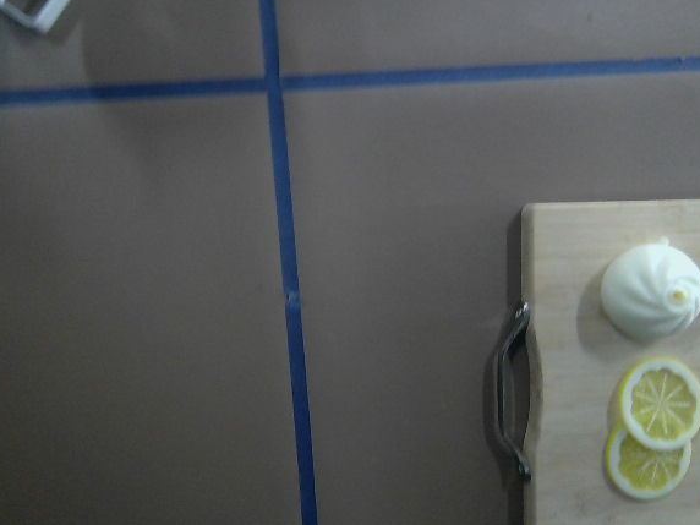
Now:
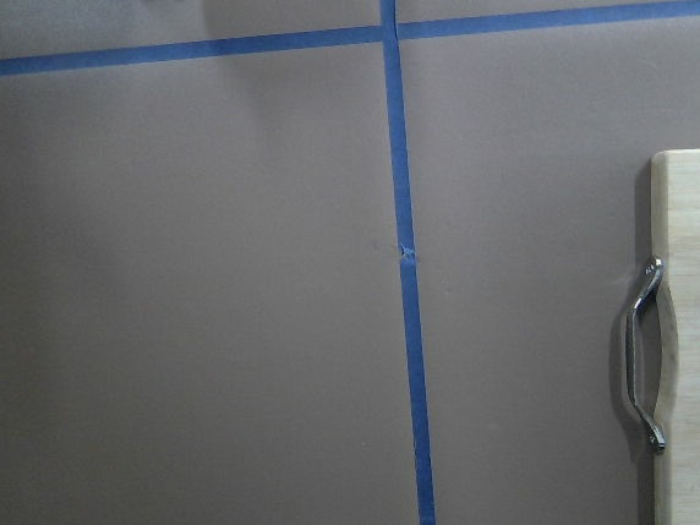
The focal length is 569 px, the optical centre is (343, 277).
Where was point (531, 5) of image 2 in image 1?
[410, 61]
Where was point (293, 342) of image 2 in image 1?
[181, 387]
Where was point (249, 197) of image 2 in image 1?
[134, 245]
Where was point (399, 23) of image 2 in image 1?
[283, 77]
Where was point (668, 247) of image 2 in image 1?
[534, 294]
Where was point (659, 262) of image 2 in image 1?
[526, 307]
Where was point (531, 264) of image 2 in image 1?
[411, 309]
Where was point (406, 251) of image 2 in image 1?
[291, 294]
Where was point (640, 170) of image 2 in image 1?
[512, 220]
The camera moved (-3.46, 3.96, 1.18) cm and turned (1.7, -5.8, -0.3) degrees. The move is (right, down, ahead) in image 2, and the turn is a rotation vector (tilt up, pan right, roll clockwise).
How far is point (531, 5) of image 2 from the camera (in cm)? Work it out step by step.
Same point in image 1: (410, 61)
Lens distortion: small
Corrected for the turn = (410, 61) rotated by (-1.7, 5.8, 0.3) degrees = (469, 77)
Shift in y = 77 - 5 = 72 px
Pixels from centre = 77 - 277 = -200 px
Depth = (focal length * move down - pixels from centre * move ahead) / shift = (569 * 3.96 - (-200) * 1.18) / 72 = (2253.24 - (-236)) / 72 = 2489.24 / 72 = 34.6 cm
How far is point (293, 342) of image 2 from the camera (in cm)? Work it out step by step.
Same point in image 1: (181, 387)
Lens distortion: small
Corrected for the turn = (181, 387) rotated by (-1.7, 5.8, 0.3) degrees = (240, 401)
Shift in y = 401 - 342 = 59 px
Pixels from centre = 401 - 277 = 124 px
Depth = (focal length * move down - pixels from centre * move ahead) / shift = (569 * 3.96 - 124 * 1.18) / 59 = (2253.24 - 146.32) / 59 = 2106.92 / 59 = 35.7 cm
